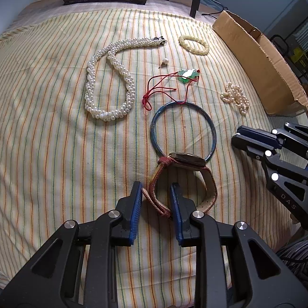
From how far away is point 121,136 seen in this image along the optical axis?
0.127 meters

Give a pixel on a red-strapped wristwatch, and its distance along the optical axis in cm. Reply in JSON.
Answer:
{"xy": [185, 164], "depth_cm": 11.4}

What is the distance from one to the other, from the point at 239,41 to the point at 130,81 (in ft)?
0.758

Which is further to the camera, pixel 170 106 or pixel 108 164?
pixel 170 106

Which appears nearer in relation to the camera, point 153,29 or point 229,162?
point 229,162

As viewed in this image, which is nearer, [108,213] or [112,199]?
[108,213]

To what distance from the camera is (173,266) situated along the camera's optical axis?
108 millimetres

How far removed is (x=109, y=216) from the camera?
0.075 m

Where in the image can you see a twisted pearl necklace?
[109, 78]

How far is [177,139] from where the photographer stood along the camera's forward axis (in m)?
0.139

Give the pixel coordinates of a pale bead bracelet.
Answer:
[193,45]

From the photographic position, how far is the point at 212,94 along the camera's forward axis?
0.163 m

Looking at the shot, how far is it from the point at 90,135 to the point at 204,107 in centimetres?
12.5

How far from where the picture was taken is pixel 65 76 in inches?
4.89

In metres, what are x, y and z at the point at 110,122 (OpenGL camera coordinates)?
(-0.039, 0.029, -0.128)

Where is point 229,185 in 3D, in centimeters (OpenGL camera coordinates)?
(8.1, -3.4, -14.0)

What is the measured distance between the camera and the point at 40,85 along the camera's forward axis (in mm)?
114

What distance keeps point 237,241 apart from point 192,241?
0.078 feet

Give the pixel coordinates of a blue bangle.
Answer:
[183,129]

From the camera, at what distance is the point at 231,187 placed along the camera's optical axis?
0.140m
